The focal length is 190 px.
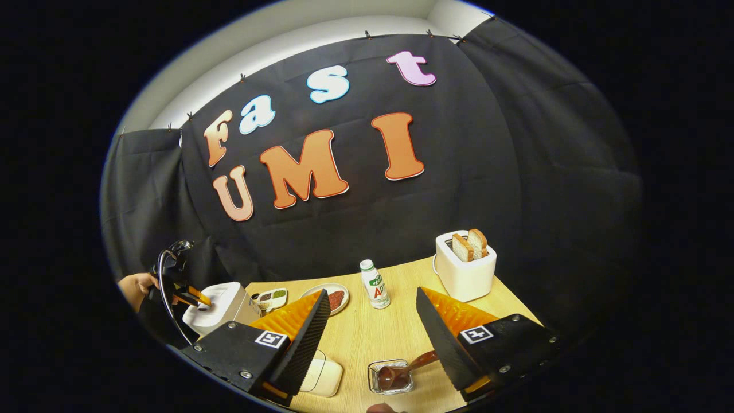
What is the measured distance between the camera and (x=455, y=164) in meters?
0.685

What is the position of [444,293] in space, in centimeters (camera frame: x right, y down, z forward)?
(23.0, 29.5, 47.8)

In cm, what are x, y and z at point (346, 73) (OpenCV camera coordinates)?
(-10.4, -69.5, 60.7)

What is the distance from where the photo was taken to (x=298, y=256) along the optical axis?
81.4 cm

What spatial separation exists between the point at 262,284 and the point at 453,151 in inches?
47.35

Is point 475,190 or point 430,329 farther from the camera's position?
point 475,190

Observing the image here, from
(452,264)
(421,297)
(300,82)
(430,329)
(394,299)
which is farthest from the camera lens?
(300,82)

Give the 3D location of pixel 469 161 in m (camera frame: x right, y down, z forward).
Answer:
(0.424, -0.230, 0.673)

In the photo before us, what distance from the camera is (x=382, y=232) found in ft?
2.531

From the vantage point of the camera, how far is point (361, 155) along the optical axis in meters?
0.698

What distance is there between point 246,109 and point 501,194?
1.328m

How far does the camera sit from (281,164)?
2.318 feet

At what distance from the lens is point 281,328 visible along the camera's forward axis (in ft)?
0.251

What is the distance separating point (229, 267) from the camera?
82.5cm

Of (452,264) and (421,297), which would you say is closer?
(421,297)

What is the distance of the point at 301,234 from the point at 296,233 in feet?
0.087

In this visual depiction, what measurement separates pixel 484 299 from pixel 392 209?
518 millimetres

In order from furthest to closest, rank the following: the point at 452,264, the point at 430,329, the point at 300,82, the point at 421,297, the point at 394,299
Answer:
the point at 300,82
the point at 394,299
the point at 452,264
the point at 421,297
the point at 430,329

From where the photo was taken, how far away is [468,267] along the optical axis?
1.190 ft

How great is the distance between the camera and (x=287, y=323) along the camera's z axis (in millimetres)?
84

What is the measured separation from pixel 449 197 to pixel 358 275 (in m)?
0.541

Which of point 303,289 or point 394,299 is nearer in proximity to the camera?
point 394,299

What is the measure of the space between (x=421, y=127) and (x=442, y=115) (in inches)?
5.05
